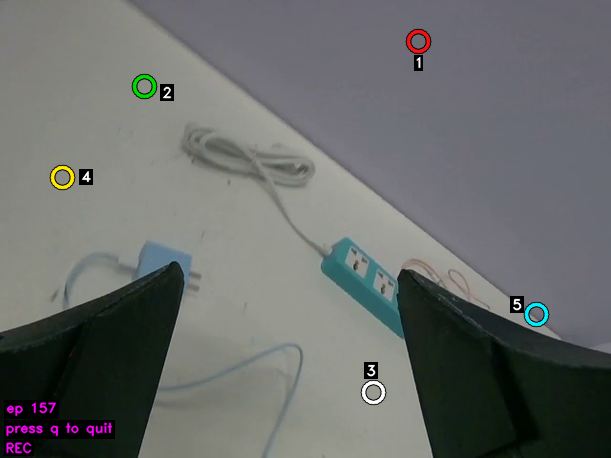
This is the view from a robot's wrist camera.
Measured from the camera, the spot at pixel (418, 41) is 45.5 cm away.
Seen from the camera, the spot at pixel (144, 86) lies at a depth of 44.8 cm.
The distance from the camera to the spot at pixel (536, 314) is 78.4 cm.
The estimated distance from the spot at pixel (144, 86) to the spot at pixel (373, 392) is 45.4 cm.
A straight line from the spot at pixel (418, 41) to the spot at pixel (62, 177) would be 42.2 cm long.
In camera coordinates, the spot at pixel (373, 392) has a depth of 43.1 cm.
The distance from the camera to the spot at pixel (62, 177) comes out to 33.6 cm.
